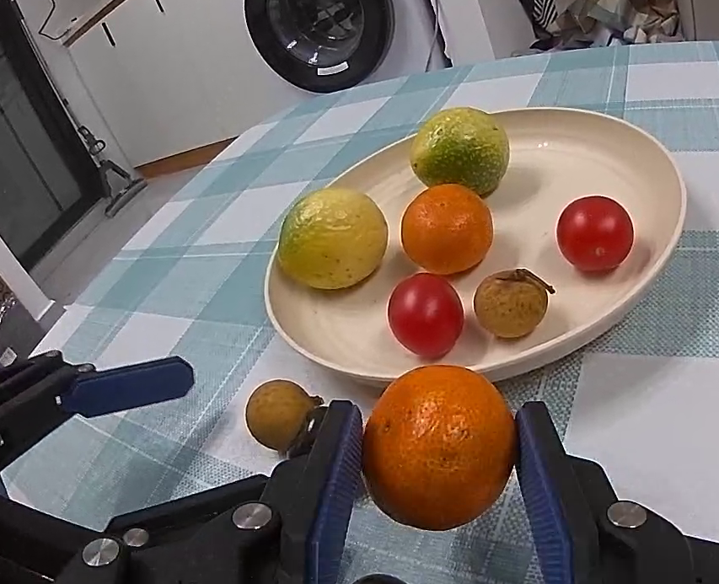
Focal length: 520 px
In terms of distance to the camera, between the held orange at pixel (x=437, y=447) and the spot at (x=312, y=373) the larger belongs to the spot at (x=312, y=373).
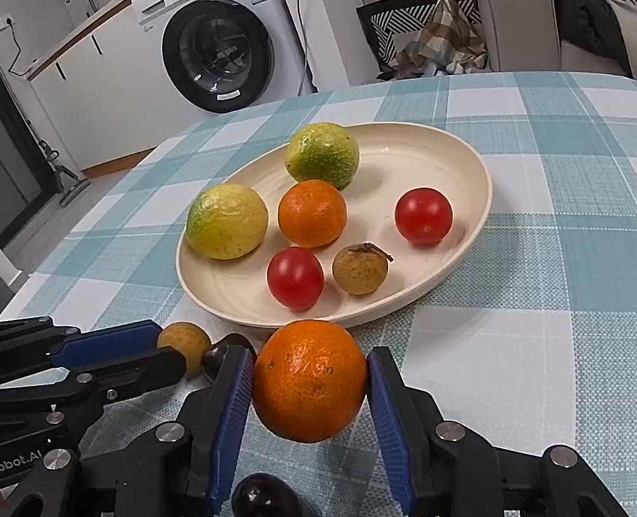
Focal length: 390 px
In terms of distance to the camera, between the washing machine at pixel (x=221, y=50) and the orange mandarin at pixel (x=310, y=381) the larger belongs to the washing machine.
